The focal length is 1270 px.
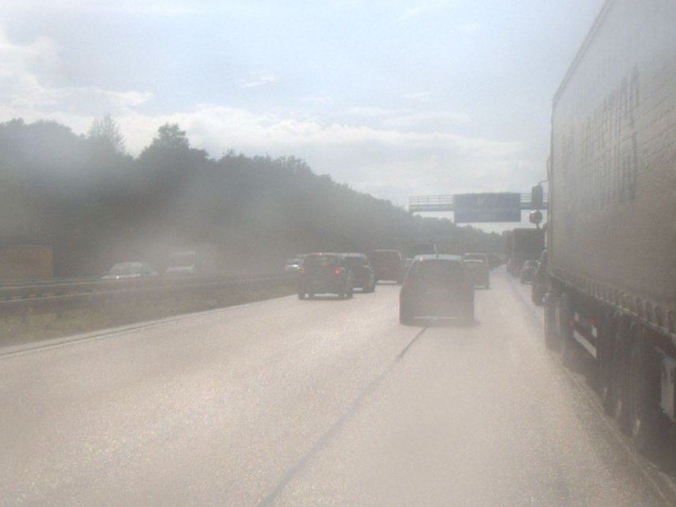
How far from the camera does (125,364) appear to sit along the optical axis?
58.3 ft

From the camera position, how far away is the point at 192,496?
26.7 feet

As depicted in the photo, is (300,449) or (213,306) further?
(213,306)

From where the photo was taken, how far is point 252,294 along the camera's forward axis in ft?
144

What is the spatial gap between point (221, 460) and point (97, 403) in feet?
12.8

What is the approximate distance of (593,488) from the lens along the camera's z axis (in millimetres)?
8656

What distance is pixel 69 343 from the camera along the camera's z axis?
21.8 meters

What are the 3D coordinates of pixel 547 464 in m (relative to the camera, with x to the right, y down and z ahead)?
(1.58, 1.52, 9.57)

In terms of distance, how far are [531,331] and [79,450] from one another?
924 centimetres

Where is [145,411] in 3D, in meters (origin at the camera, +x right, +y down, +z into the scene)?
(-1.92, 1.50, 12.69)

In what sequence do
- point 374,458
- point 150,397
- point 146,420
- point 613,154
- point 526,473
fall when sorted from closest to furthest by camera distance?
point 613,154
point 526,473
point 374,458
point 146,420
point 150,397

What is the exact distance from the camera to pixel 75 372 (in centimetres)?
1616

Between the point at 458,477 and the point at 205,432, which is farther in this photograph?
the point at 205,432

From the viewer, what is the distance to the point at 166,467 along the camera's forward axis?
9421 millimetres

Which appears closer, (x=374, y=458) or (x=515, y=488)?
(x=515, y=488)

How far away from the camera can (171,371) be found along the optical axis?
1703 centimetres

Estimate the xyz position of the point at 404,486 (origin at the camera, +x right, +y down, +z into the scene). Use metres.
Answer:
(0.44, 1.48, 8.42)

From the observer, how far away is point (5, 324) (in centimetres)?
2200

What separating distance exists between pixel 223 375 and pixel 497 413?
530 centimetres

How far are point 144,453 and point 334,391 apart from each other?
15.7 ft

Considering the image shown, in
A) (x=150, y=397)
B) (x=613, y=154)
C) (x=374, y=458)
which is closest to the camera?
(x=613, y=154)

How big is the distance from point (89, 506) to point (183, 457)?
2093 millimetres

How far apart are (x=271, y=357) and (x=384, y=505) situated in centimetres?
1126
